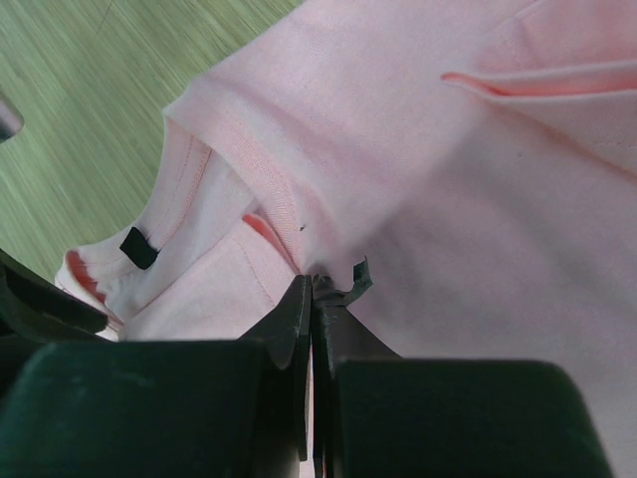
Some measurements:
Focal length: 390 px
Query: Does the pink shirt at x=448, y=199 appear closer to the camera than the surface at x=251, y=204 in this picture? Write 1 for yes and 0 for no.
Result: 1
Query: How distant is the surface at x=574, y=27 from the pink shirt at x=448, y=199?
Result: 54mm
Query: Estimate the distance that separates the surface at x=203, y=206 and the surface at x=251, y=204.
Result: They're about 28mm apart.
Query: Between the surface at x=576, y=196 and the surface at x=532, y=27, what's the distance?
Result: It's about 47mm.
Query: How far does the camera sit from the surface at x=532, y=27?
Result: Depth: 104mm.
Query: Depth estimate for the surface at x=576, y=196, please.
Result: About 105mm from the camera.
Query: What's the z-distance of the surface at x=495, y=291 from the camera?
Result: It's roughly 120mm from the lens.
